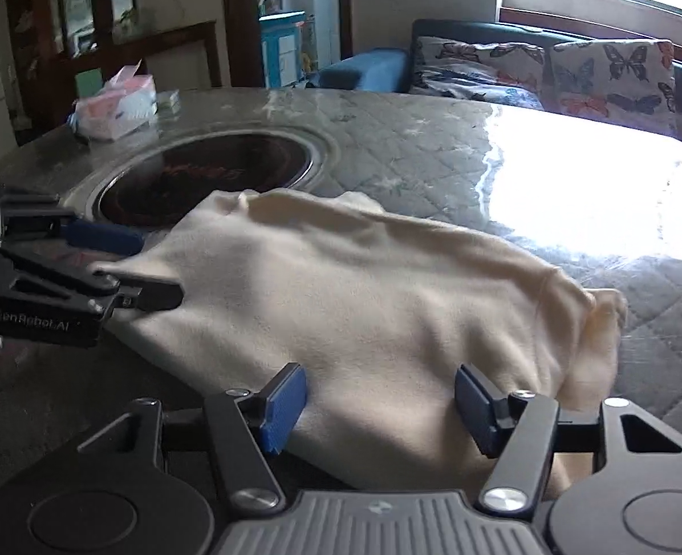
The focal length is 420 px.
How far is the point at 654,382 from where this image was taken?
0.531ft

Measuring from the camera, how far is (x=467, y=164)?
0.371 meters

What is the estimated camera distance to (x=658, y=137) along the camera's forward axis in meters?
0.457

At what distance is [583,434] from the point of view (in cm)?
7.8

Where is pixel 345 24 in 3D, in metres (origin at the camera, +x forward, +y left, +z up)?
(1.978, 0.004, 1.346)

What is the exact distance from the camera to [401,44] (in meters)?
1.926

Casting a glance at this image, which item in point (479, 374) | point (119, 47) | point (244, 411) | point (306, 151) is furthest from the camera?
point (119, 47)

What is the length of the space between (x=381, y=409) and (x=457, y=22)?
2.043 m

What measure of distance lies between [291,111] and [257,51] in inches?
91.38

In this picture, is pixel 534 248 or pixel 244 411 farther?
pixel 534 248

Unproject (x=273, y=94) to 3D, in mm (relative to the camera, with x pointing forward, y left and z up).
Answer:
(642, 114, 296)

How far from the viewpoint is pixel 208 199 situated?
0.287m

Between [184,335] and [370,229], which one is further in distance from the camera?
[370,229]

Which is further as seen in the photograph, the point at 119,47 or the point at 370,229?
the point at 119,47

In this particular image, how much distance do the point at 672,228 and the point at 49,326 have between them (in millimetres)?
411

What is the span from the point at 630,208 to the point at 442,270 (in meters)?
0.216

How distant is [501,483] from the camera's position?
5.9 centimetres

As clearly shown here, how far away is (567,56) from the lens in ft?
4.809

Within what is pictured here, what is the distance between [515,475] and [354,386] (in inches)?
4.06

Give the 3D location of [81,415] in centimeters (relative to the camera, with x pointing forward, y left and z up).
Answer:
(17.4, 13.1, -6.8)

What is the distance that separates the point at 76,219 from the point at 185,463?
0.161m

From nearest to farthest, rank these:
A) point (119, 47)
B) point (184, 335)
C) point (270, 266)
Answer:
1. point (184, 335)
2. point (270, 266)
3. point (119, 47)

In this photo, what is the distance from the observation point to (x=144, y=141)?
0.516 meters
